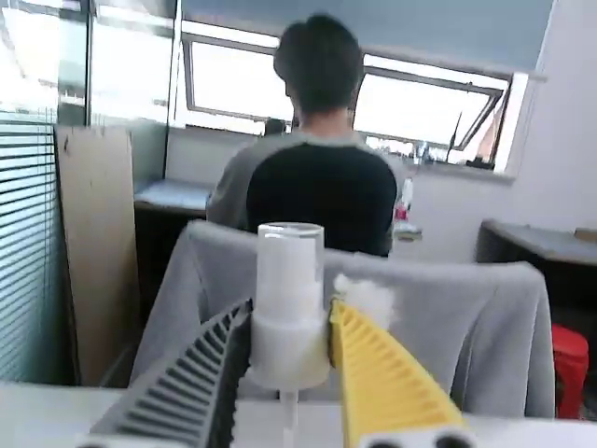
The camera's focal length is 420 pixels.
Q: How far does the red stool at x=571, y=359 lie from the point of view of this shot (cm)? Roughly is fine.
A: It's about 143 cm away.
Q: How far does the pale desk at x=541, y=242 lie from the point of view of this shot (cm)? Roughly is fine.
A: It's about 180 cm away.
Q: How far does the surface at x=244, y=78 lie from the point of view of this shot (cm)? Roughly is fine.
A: It's about 209 cm away.
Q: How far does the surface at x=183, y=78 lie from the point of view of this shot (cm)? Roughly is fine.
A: It's about 209 cm away.
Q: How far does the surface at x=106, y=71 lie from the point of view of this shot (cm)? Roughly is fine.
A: It's about 128 cm away.
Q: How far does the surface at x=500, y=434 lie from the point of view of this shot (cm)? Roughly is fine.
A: It's about 52 cm away.
